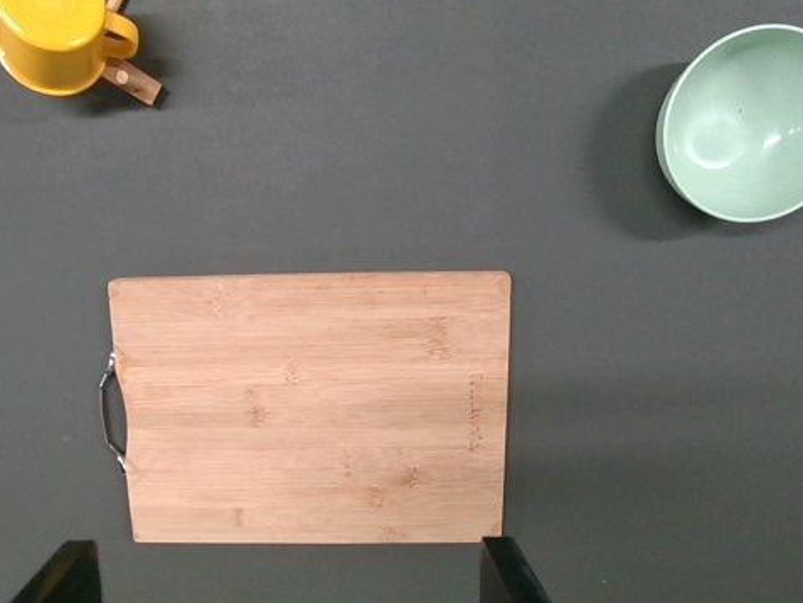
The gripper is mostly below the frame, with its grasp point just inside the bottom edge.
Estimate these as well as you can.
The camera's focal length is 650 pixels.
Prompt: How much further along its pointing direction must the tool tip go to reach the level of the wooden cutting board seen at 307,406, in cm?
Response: Approx. 39.2cm.

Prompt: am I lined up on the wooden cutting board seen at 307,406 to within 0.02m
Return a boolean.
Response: false

